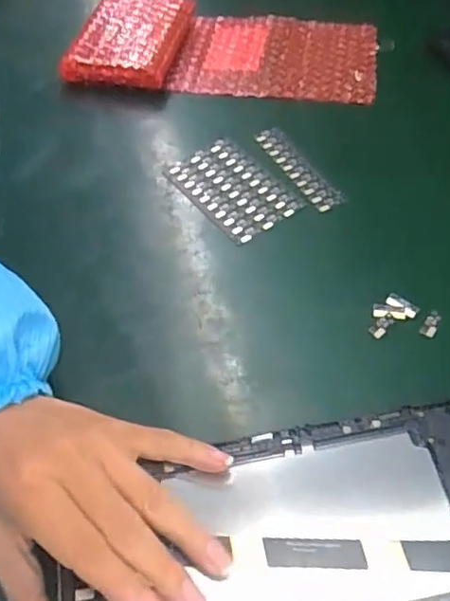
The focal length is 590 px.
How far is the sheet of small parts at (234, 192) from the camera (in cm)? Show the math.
Endpoints: (165, 172), (303, 206)
Actual span ≈ 11.1 cm
Span in pixels = √((303 − 165)² + (206 − 172)²) = 142 px
Depth = focal length × actual span / span in pixels = 590 × 11.1 / 142 = 46.1 cm
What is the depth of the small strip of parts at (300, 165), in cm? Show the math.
Endpoints: (261, 131), (334, 207)
Actual span ≈ 8.3 cm
Span in pixels = √((334 − 261)² + (207 − 131)²) = 105 px
Depth = focal length × actual span / span in pixels = 590 × 8.3 / 105 = 46.6 cm
